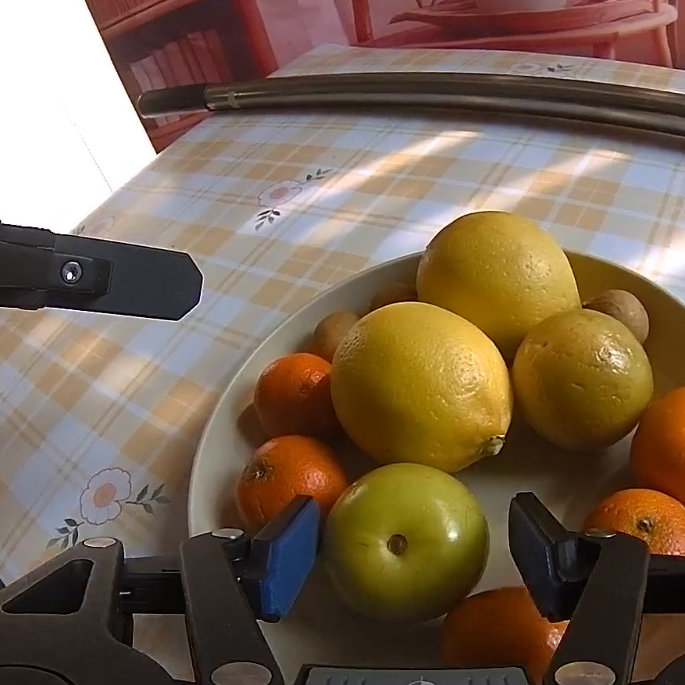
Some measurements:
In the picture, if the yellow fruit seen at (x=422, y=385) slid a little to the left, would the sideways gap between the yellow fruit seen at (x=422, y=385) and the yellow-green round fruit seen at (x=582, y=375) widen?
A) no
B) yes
B
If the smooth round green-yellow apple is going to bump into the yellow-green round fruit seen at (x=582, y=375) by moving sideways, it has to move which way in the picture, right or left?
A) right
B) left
A
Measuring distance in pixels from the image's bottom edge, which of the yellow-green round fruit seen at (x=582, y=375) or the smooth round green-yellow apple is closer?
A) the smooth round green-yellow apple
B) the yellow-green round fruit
A
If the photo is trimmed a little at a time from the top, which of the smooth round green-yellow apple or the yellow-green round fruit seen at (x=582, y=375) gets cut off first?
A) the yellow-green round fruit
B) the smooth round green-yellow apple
A
